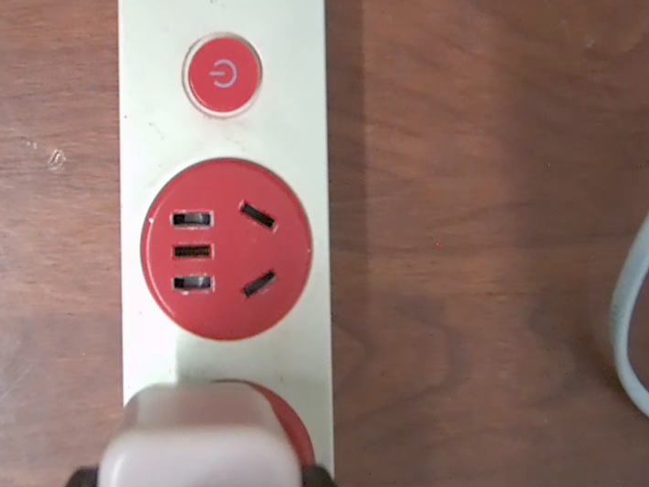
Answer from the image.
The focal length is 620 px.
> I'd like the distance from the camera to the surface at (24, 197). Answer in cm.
14.8 centimeters
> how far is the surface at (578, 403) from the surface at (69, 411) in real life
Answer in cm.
13.5 centimeters
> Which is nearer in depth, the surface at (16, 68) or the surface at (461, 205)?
The surface at (16, 68)
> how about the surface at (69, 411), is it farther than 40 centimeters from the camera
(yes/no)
No
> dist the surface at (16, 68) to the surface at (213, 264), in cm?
7.2 centimeters
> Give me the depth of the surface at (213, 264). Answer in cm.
13.2 centimeters
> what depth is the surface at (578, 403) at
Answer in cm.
18.9 centimeters
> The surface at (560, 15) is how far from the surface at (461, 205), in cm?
5.4 centimeters
